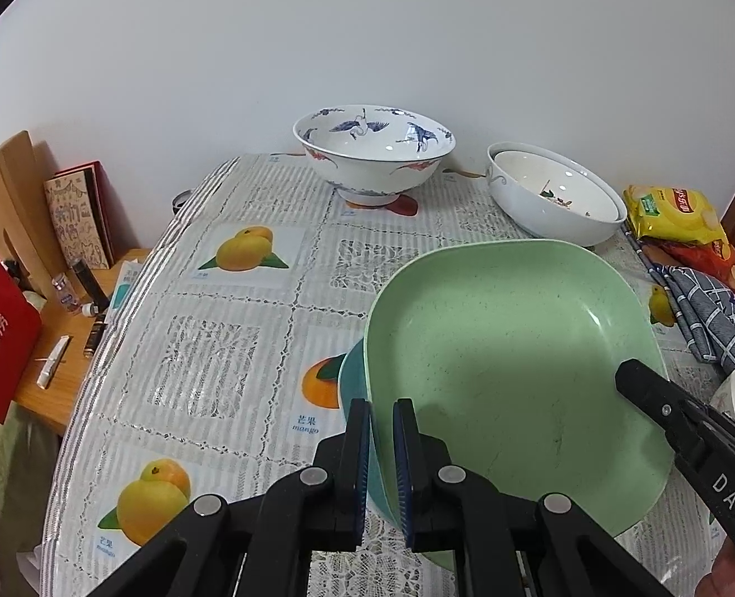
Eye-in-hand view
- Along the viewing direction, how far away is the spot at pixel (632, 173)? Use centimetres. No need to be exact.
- I'd say 42 centimetres.
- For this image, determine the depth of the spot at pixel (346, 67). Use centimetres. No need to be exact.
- Maybe 38 centimetres.
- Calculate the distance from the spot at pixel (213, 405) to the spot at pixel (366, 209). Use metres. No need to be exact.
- That's roughly 0.26 metres.
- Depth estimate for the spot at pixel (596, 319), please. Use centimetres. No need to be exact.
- It's roughly 15 centimetres from the lens.
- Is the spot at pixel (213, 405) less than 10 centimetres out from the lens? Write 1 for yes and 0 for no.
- 0
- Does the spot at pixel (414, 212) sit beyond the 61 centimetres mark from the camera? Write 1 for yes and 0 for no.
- 0
